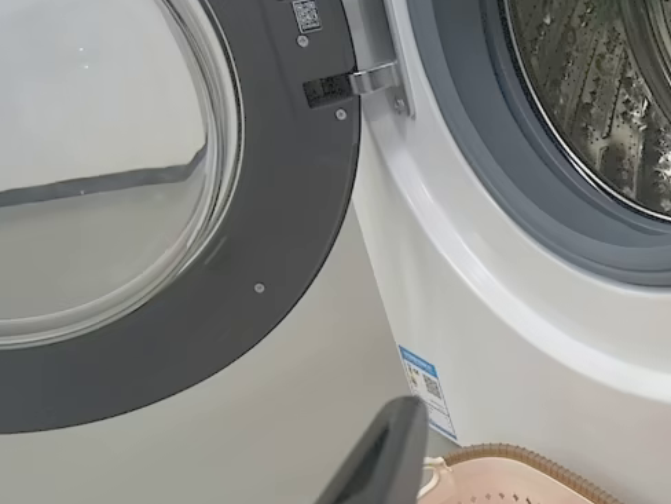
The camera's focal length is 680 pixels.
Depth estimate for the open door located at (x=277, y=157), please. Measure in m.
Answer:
Roughly 0.552 metres from the viewpoint.
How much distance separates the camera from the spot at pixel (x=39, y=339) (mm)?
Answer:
Around 541 millimetres.
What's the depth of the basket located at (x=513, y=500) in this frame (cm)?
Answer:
Somewhere near 55.3 centimetres.
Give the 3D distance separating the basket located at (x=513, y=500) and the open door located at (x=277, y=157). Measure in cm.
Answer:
Close to 34.0 centimetres.
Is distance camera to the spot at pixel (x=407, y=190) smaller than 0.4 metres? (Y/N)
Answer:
N
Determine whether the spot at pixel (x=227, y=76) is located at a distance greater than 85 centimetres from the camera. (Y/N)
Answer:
N
